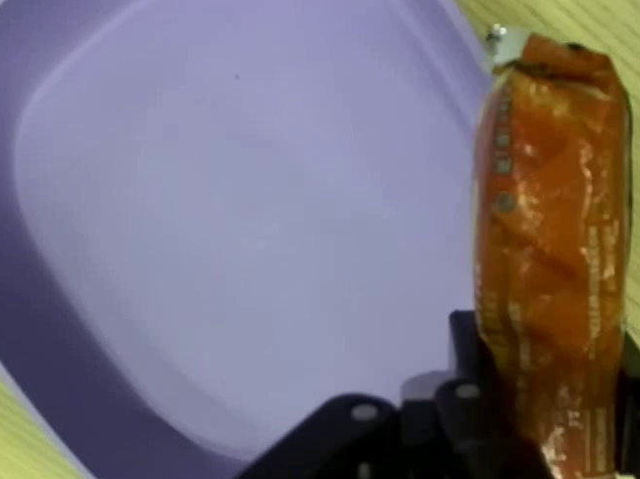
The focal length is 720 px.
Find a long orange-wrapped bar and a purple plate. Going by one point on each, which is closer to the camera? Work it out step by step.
Long orange-wrapped bar: pixel (552, 130), depth ≈ 13.5 cm
Purple plate: pixel (199, 96), depth ≈ 21.9 cm
Comparison: 13.5 < 21.9
Answer: long orange-wrapped bar
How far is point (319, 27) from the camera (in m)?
0.207
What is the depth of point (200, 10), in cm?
21.1
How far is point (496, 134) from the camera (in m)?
0.138
